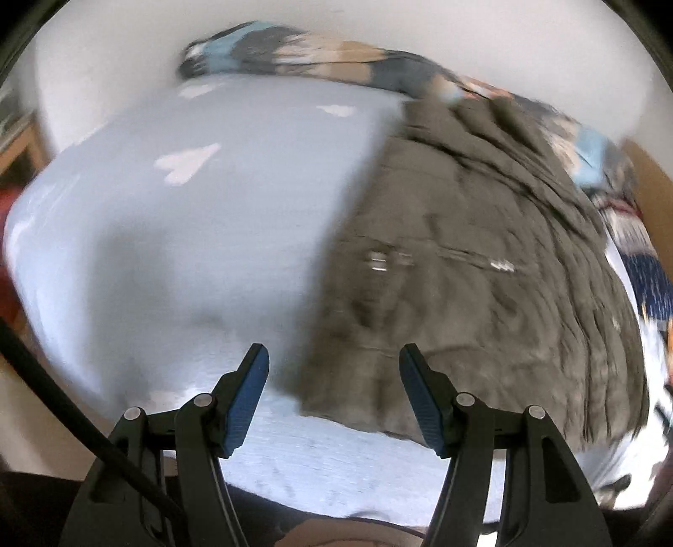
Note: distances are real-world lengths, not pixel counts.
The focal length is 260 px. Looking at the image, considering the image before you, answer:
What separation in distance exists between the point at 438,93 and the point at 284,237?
65.8 centimetres

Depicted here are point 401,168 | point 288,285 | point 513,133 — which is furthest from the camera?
point 513,133

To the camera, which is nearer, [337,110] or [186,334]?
[186,334]

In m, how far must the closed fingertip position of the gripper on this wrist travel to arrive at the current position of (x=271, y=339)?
0.06

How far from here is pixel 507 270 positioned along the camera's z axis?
20.1cm

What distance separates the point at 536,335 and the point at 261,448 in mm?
221

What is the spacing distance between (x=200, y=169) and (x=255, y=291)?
19.4 centimetres

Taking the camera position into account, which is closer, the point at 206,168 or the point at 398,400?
the point at 398,400

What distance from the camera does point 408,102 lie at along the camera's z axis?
0.38 meters

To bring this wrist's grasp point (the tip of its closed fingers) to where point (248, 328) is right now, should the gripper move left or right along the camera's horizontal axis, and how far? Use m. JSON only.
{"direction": "left", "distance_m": 0.060}

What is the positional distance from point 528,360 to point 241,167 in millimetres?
346

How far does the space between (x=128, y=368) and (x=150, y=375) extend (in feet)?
0.07

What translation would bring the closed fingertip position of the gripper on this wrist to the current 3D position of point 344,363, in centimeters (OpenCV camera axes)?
(0.6, 1.3, 1.7)

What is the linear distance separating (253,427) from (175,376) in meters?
0.06

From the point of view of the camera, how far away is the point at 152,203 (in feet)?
0.74

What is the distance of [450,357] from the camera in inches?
5.79

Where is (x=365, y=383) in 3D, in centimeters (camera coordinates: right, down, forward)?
(1.8, 5.8, 14.0)

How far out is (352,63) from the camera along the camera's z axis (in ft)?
1.72

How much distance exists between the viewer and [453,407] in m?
0.07

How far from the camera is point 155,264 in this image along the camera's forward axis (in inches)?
7.32

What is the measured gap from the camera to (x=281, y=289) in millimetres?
192

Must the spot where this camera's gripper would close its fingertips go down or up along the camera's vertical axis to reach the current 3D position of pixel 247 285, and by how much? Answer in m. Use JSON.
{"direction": "up", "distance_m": 0.032}

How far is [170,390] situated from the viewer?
0.14 meters

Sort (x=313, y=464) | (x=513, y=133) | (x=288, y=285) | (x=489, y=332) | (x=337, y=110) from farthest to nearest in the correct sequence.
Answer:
(x=337, y=110) → (x=513, y=133) → (x=288, y=285) → (x=489, y=332) → (x=313, y=464)

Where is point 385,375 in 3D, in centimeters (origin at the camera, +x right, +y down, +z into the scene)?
(2.9, 5.5, 14.2)

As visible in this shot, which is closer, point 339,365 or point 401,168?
point 339,365

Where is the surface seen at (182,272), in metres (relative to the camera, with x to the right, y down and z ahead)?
(-0.124, -0.007, 0.187)
